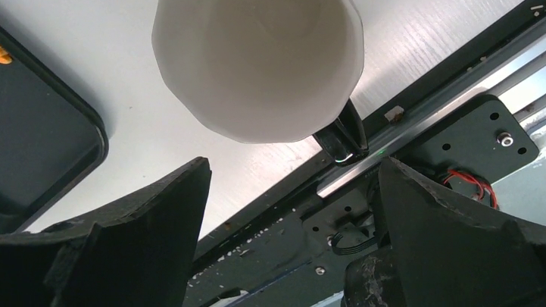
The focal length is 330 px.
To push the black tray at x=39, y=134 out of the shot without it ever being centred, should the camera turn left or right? Right
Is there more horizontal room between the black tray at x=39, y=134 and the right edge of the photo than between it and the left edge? Yes
